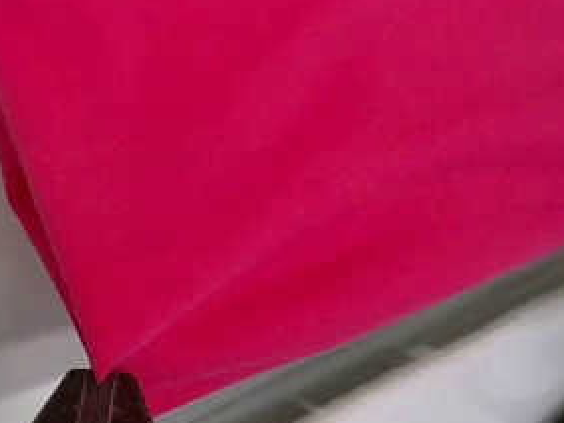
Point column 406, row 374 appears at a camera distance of 31 cm.
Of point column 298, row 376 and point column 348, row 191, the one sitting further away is point column 298, row 376.
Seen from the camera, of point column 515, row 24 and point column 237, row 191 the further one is point column 515, row 24.
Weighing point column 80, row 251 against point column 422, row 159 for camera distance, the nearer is point column 80, row 251.
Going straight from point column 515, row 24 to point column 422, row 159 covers 6 cm.
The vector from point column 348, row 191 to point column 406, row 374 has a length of 11 cm.
